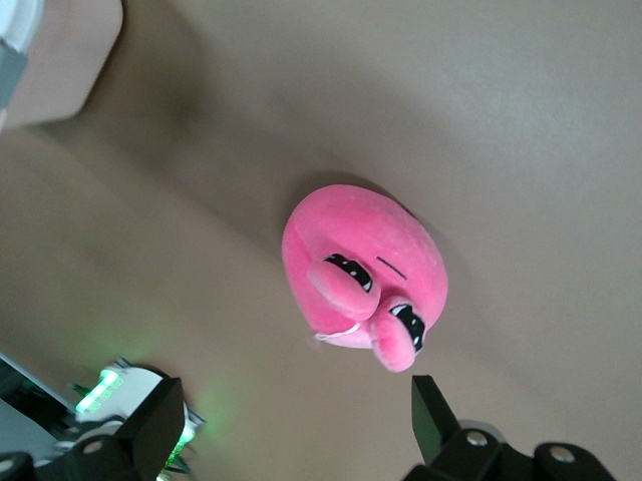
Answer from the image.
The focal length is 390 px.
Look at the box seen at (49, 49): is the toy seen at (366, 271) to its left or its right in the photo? right
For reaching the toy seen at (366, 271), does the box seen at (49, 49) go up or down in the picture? down
